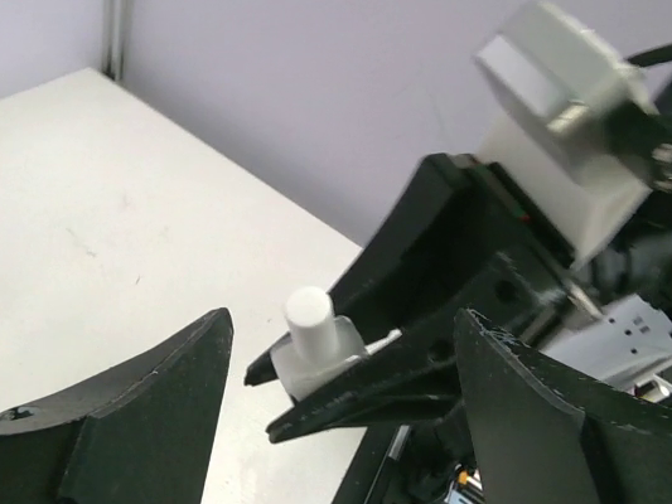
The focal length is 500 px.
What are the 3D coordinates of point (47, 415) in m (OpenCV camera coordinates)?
(-0.043, 0.025, 0.074)

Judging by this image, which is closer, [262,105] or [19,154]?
[19,154]

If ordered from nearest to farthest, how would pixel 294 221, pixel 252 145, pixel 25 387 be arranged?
pixel 25 387, pixel 294 221, pixel 252 145

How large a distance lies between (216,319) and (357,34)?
2.107 feet

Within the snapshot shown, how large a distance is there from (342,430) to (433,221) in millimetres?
476

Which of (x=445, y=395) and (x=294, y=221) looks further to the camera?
(x=294, y=221)

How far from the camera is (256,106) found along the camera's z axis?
824mm

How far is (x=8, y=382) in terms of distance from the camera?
506 millimetres

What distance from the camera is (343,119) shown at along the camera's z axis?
76.9 cm

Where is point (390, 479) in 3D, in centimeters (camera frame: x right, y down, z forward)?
(6.4, 26.7, 57.2)

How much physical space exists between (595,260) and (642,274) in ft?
0.102

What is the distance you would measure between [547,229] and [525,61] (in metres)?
0.060

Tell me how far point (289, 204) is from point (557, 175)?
679mm

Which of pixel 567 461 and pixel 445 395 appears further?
pixel 445 395

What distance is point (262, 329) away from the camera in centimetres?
65.3

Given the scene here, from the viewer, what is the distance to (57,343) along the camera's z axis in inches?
21.60

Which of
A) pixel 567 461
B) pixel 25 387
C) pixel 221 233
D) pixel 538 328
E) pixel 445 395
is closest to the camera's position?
pixel 567 461

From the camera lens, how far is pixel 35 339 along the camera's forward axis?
1.783 feet

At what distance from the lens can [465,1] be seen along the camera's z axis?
0.610 m

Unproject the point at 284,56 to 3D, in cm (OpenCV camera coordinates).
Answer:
(-7.8, -29.5, 75.3)

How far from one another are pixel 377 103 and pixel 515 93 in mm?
620

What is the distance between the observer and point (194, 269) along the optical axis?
0.676 m

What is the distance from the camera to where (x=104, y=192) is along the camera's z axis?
2.312 feet
